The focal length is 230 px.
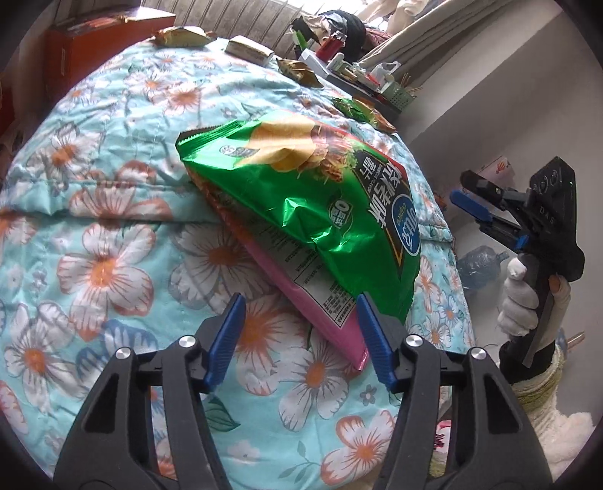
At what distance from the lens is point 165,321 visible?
0.339ft

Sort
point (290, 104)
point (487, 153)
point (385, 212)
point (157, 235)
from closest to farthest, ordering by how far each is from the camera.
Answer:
point (157, 235) < point (385, 212) < point (290, 104) < point (487, 153)

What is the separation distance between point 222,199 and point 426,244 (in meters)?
0.283

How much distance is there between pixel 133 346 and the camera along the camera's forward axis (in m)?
0.087

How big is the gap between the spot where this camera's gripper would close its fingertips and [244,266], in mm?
43

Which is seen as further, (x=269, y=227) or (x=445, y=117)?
(x=445, y=117)

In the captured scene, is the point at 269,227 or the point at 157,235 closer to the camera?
the point at 157,235

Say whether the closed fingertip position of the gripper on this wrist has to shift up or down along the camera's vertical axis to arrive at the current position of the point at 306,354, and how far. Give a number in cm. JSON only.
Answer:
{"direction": "down", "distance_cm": 4.0}

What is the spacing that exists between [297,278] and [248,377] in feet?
0.226

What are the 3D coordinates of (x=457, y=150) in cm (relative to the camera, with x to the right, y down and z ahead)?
(113.7, -65.9, 134.0)

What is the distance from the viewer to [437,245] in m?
0.327

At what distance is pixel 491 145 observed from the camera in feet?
4.059

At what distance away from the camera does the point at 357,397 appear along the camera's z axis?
14.1 centimetres

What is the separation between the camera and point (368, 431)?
12.6 cm

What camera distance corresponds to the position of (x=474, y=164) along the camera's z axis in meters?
1.504

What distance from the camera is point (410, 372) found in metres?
0.063

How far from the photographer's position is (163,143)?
14.1cm

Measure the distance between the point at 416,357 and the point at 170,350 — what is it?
0.087 metres

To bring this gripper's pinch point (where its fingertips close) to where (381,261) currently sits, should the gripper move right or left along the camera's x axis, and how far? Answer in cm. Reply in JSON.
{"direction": "right", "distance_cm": 5.6}

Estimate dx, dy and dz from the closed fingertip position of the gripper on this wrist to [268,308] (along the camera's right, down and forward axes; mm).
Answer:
(-22, 9, 9)

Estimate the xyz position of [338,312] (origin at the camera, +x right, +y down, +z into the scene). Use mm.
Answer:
(23, 48, 147)

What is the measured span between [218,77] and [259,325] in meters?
0.260

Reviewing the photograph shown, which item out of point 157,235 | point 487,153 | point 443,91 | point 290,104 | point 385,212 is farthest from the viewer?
point 487,153

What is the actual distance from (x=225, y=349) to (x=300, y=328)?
70mm

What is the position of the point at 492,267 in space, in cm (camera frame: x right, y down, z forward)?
(119.7, 17.5, 109.3)

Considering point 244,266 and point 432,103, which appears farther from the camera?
point 432,103

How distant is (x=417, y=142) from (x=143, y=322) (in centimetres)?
151.9
